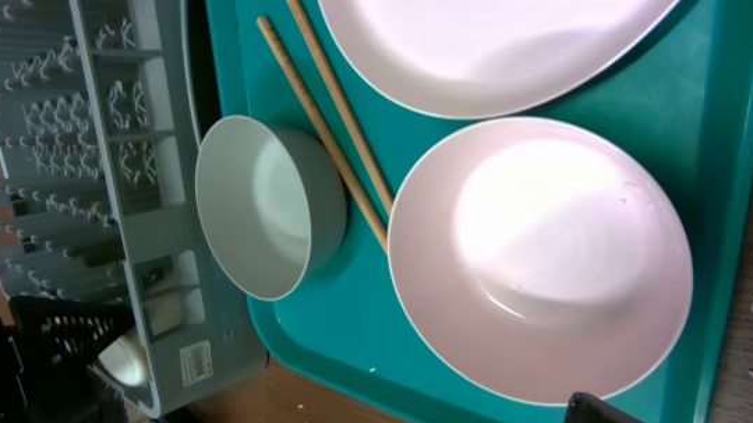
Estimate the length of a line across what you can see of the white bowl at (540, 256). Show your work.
Actual size ~ 11.8 cm
Edges: (429, 150), (650, 371)
Size in pixels = sqrt((650 - 429)**2 + (371 - 150)**2) = 313 px
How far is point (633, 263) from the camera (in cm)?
19.0
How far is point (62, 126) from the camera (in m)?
0.55
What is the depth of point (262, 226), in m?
0.35
